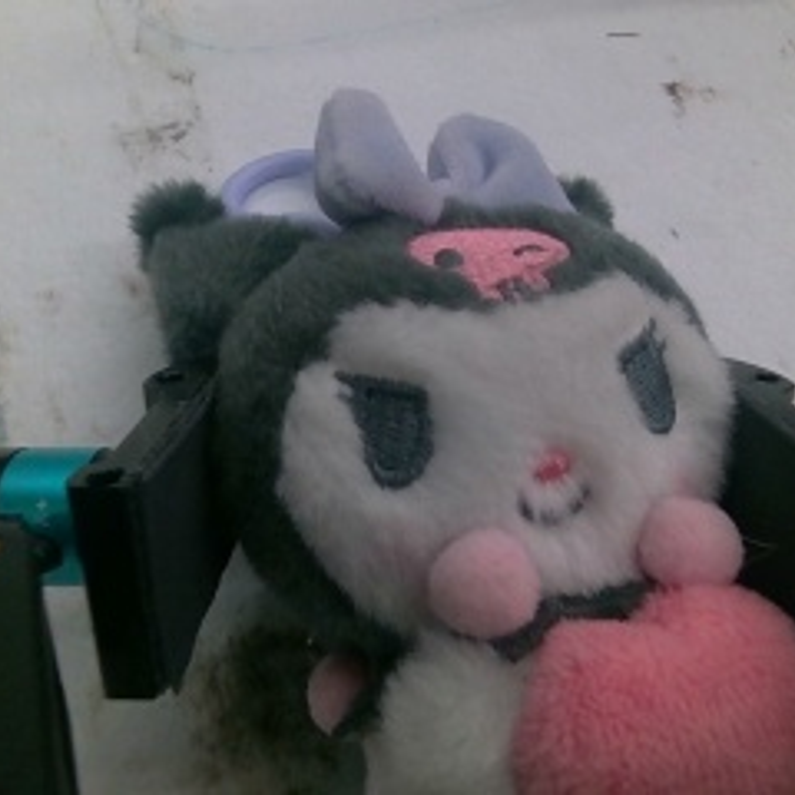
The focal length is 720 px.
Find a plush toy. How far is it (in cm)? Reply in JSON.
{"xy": [465, 362], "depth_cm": 7.8}
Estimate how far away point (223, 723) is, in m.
0.105
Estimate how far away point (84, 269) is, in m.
0.133
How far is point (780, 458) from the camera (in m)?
0.080
